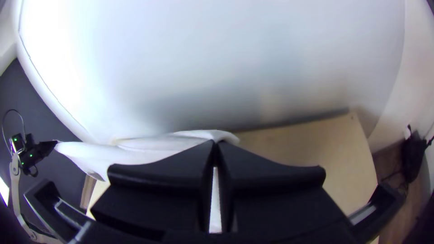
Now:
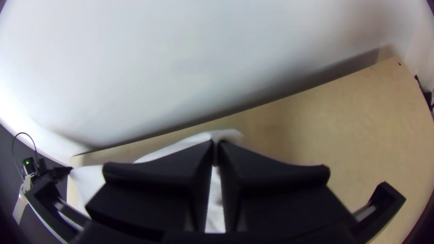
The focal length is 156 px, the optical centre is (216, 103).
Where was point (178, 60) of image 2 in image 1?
[237, 103]
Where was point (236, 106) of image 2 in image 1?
[255, 127]
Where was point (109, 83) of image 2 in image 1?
[200, 104]
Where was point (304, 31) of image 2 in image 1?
[290, 100]
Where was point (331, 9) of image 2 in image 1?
[304, 91]
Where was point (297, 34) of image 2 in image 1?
[286, 100]
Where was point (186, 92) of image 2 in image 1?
[235, 116]
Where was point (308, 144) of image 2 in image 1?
[282, 146]
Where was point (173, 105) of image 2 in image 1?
[226, 121]
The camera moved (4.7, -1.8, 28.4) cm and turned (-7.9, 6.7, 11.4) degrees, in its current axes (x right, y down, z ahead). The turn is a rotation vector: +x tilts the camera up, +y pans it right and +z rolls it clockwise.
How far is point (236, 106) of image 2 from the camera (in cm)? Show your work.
Match in image 1: (255, 127)
Lens distortion: small
Without the rotation = (255, 127) rotated by (7.9, -6.7, -11.4) degrees = (238, 99)
Shift in y = 99 - 106 = -7 px, too small to triangulate
Depth by eye ≈ 26.6 cm
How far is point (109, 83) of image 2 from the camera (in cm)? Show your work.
Match in image 1: (200, 104)
Lens distortion: too large to triangulate
Depth by eye ≈ 18.8 cm
